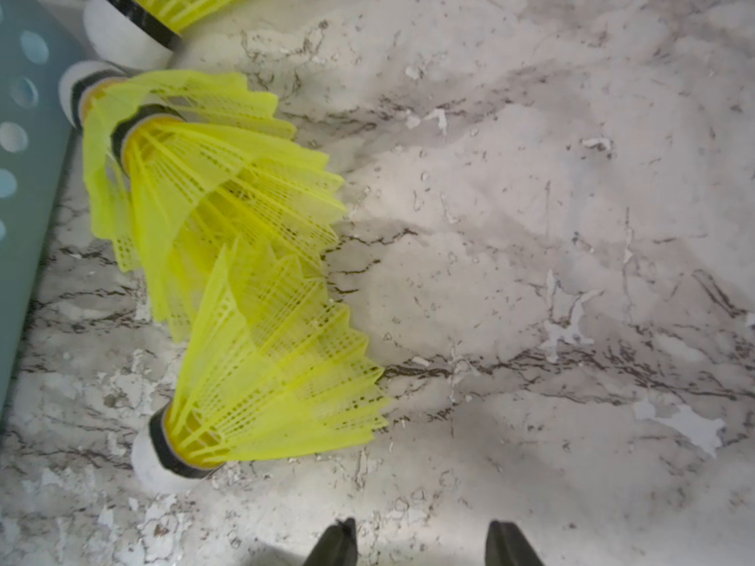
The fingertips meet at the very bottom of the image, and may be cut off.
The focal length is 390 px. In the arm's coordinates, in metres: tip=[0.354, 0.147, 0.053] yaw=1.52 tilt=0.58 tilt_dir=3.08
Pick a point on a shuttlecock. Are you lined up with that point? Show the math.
Shuttlecock: at (137, 16)
Where the gripper would land: (412, 494)
Error right in the picture ≈ -0.094 m
Error up in the picture ≈ 0.151 m
Picture right, in the arm's axes = (cos(yaw), sin(yaw)) = (cos(1.52), sin(1.52)) = (0.051, 0.999)
Picture up, in the arm's axes = (-sin(yaw), cos(yaw)) = (-0.999, 0.051)
Move = error right × picture right + error up × picture up = -0.094 × (0.051, 0.999) + 0.151 × (-0.999, 0.051) = (-0.156, -0.086) m
Goal = tip + move = (0.354, 0.147) + (-0.156, -0.086) = (0.198, 0.061) m
Distance to move = √((-0.156)² + (-0.086)²) = 0.178 m
Lined up (within 0.02 m)? 0.178 ≥ 0.02, so no
